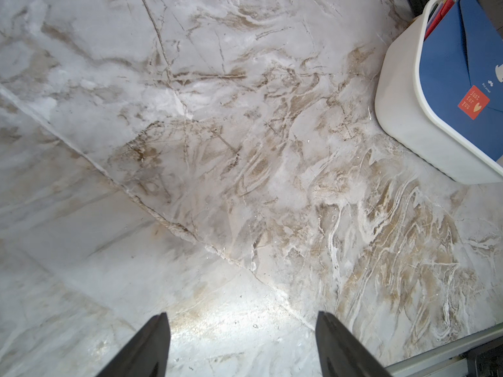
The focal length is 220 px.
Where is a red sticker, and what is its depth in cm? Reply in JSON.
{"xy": [474, 102], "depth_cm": 27.9}
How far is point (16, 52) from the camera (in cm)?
17.6
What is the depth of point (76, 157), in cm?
18.3
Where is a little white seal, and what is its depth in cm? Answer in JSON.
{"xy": [501, 72], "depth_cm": 27.8}
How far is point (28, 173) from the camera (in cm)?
17.2
